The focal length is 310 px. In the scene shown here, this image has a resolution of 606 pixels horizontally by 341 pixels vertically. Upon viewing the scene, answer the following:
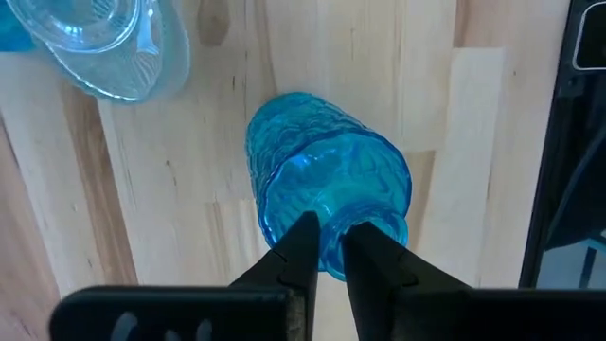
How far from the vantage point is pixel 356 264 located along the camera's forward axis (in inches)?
3.15

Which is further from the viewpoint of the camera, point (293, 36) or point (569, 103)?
point (569, 103)

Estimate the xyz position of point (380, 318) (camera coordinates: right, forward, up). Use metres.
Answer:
(0.016, 0.066, -0.031)

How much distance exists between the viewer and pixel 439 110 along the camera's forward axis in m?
0.207

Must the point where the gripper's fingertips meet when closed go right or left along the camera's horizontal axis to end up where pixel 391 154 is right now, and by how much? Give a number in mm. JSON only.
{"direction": "right", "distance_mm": 22}

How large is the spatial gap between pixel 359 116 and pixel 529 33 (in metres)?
0.134

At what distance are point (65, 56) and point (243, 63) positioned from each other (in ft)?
0.302

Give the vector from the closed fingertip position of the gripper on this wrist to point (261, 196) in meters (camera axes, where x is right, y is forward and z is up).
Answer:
(-0.026, 0.002, 0.011)

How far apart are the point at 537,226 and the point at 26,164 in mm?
363

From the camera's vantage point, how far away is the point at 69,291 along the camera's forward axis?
18.3cm

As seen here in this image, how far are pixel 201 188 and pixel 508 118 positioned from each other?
221 millimetres

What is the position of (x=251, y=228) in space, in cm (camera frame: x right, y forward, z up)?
(-3.5, 19.9, -3.6)

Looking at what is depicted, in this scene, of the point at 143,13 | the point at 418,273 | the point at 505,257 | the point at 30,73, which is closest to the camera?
the point at 418,273

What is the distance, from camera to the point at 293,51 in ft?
0.574

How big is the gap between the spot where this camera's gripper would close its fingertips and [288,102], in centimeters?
8.3

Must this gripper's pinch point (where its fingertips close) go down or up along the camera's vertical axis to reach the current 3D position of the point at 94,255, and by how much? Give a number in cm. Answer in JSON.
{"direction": "down", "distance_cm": 3.0}

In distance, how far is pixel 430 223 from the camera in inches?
9.12

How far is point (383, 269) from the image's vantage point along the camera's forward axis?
0.065 metres

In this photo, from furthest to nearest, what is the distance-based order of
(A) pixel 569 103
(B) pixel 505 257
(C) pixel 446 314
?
(B) pixel 505 257 → (A) pixel 569 103 → (C) pixel 446 314

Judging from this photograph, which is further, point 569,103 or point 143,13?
point 569,103

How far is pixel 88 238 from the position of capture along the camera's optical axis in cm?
17.7

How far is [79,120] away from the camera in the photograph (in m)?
0.160

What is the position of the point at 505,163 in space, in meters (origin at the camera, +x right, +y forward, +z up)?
(0.153, 0.233, 0.007)

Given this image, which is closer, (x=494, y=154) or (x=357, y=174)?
(x=357, y=174)

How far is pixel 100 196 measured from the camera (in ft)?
0.566

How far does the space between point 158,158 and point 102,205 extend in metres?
0.042

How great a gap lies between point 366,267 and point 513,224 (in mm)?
241
